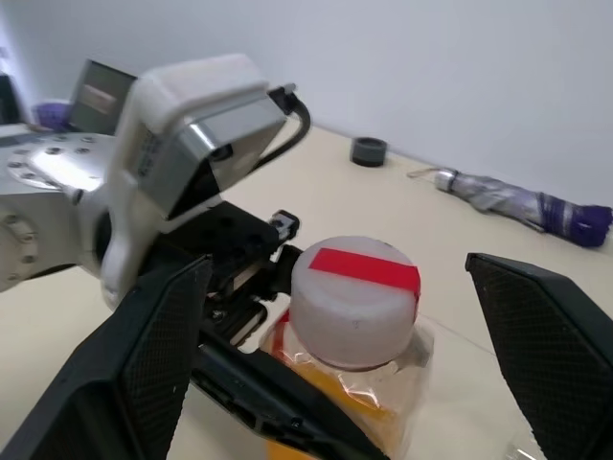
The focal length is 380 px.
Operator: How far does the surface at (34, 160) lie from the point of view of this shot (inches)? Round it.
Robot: 7
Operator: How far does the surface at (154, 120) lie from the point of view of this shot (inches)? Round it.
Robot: 4
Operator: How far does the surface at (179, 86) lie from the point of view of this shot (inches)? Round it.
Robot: 4
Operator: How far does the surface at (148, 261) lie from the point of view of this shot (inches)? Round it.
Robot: 6
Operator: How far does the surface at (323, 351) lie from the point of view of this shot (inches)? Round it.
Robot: 5
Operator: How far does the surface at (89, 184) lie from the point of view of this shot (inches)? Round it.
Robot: 7
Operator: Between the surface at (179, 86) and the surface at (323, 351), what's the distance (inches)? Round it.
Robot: 3
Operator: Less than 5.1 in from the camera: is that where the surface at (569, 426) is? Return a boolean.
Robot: true
